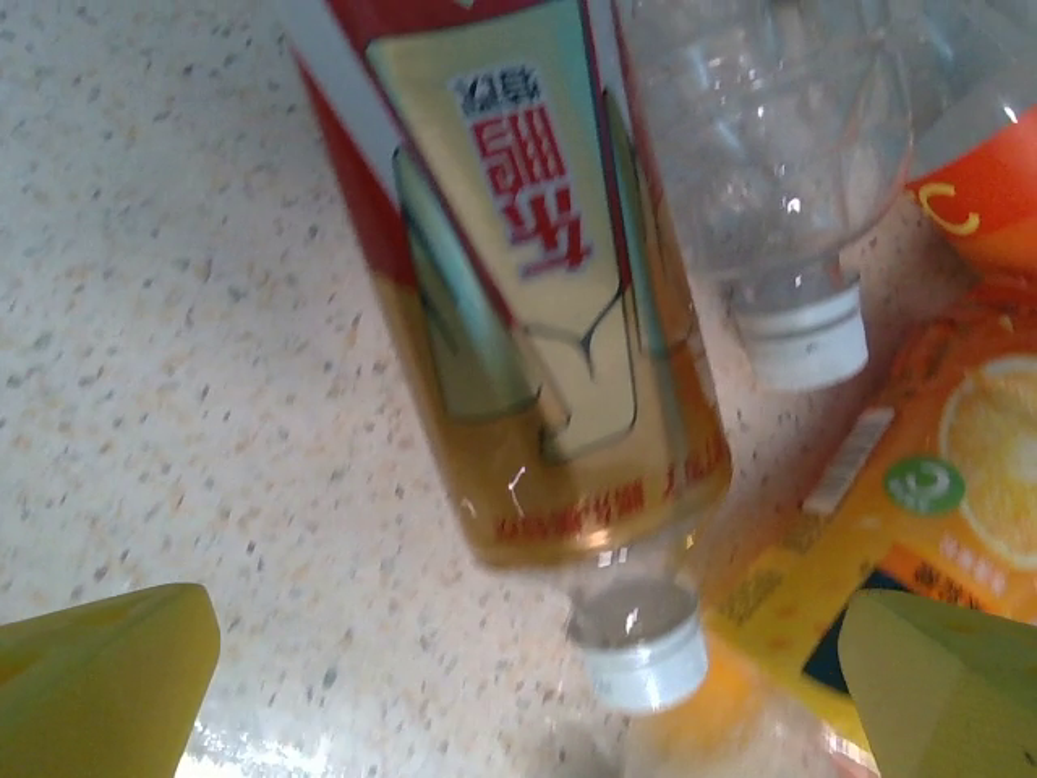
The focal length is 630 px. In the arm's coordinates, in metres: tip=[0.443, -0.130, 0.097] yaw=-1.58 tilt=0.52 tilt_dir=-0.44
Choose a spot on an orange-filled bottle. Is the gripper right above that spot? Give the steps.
Orange-filled bottle: at (491, 161)
Spot straight below the gripper: (488, 559)
Error right in the image ≈ -0.003 m
Error up in the image ≈ 0.074 m
Image right, in the arm's axes = (cos(yaw), sin(yaw)) = (cos(-1.58), sin(-1.58)) = (-0.009, -1.000)
Image up, in the arm's axes = (-sin(yaw), cos(yaw)) = (1.000, -0.009)
Move = error right × image right + error up × image up = -0.003 × (-0.009, -1.000) + 0.074 × (1.000, -0.009) = (0.074, 0.002) m
Goal = tip + move = (0.443, -0.130) + (0.074, 0.002) = (0.517, -0.128) m
Distance to move = √(0.074² + 0.002²) = 0.074 m
Lined up (within 0.02 m)? 0.074 ≥ 0.02, so no
